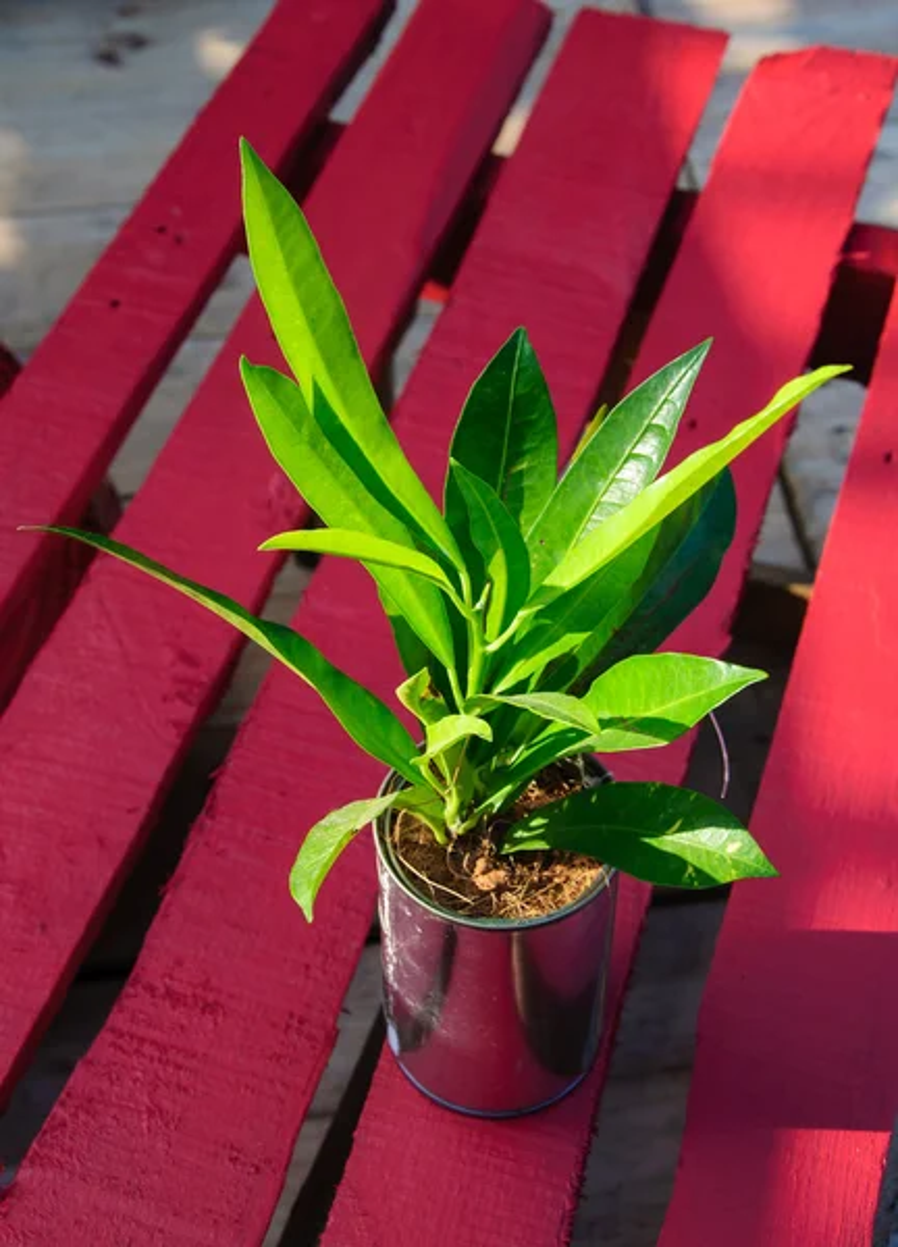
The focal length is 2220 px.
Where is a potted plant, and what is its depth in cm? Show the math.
Position in the image: (499, 678)
Edges: (250, 154), (566, 1085)
Size in the image = sqrt((566 - 250)^2 + (1085 - 154)^2) = 983 px
Actual size ≈ 34.2 cm
Distance from the camera = focal length * actual size / size in the image = 2220 * 34.2 / 983 = 77.2 cm
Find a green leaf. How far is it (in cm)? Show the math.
Position in the image: (325, 339)
Edges: (242, 144), (454, 560)
Size in the image = sqrt((454 - 242)^2 + (560 - 144)^2) = 467 px
Actual size ≈ 15.3 cm
Distance from the camera = focal length * actual size / size in the image = 2220 * 15.3 / 467 = 72.7 cm
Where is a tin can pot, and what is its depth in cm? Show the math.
Position in the image: (491, 992)
Edges: (375, 826), (566, 1092)
Size in the image = sqrt((566 - 375)^2 + (1092 - 826)^2) = 327 px
Actual size ≈ 12.1 cm
Distance from the camera = focal length * actual size / size in the image = 2220 * 12.1 / 327 = 82.1 cm
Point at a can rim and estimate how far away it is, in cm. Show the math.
Position in the image: (464, 919)
Edges: (377, 853), (610, 888)
Size in the image = sqrt((610 - 377)^2 + (888 - 853)^2) = 236 px
Actual size ≈ 8.4 cm
Distance from the camera = focal length * actual size / size in the image = 2220 * 8.4 / 236 = 79.0 cm
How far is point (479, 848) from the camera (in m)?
0.803
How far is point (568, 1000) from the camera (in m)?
0.828
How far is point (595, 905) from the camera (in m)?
0.794
